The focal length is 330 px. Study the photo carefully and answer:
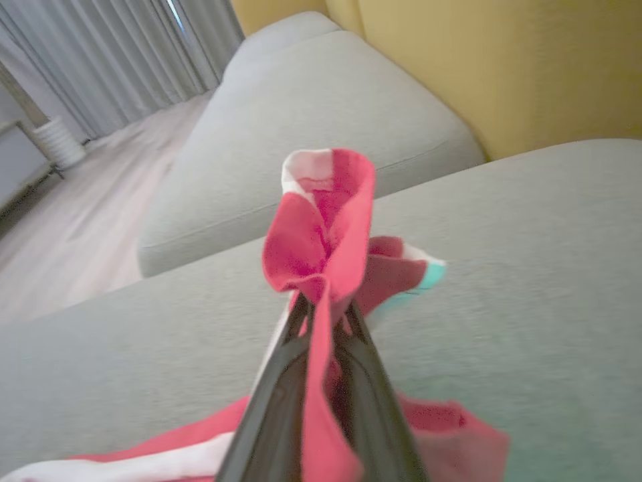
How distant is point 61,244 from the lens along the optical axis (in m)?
1.615

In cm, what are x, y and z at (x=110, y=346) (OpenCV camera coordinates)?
(-18.4, 9.2, 27.8)

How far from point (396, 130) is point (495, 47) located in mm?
150

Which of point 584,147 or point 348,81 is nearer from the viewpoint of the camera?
point 584,147

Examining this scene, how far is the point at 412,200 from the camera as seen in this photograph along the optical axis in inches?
12.07

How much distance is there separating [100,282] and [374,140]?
117.8 centimetres

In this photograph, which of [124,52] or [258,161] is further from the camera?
[124,52]

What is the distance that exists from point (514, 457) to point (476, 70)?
492 mm

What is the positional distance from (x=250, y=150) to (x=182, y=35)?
10.570 feet

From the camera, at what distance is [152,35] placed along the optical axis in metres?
3.050

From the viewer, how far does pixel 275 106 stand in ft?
2.331

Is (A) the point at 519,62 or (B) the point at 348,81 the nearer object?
(A) the point at 519,62

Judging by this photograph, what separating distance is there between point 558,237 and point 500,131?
0.286 meters

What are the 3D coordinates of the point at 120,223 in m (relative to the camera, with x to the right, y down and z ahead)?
(-0.941, -0.082, 1.543)

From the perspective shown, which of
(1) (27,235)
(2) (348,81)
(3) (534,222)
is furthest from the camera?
(1) (27,235)

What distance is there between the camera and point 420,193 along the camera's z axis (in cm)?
31.1

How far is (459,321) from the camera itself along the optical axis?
194 millimetres

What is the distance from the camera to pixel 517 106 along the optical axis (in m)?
0.419

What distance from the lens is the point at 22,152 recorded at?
233.6cm

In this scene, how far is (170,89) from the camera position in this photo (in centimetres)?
331.2

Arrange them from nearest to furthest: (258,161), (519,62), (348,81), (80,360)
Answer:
1. (80,360)
2. (519,62)
3. (258,161)
4. (348,81)

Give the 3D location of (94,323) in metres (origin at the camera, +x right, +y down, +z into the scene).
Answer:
(-0.223, 0.081, 0.315)

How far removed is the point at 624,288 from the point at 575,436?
0.312 feet
